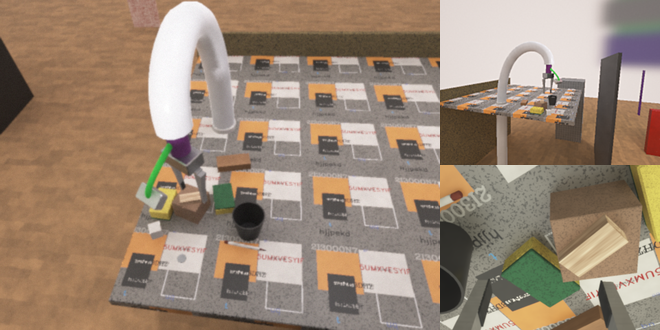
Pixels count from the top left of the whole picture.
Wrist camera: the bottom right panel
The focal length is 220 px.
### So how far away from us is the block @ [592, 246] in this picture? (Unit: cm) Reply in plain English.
Seen from the camera, the block @ [592, 246] lies at a depth of 19 centimetres.

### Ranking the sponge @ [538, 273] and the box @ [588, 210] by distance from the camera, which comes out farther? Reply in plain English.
From the camera's viewpoint, the farther of the sponge @ [538, 273] and the box @ [588, 210] is the sponge.

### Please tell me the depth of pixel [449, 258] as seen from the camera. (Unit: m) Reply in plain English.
Pixel [449, 258] sits 0.22 metres from the camera.

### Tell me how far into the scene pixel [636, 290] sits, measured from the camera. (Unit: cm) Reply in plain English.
Looking through the camera, pixel [636, 290] is about 33 centimetres away.

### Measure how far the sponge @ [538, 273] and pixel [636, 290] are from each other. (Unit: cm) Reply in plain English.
Taking depth into account, the sponge @ [538, 273] and pixel [636, 290] are 16 centimetres apart.

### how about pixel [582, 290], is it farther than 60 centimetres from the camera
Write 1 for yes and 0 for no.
0

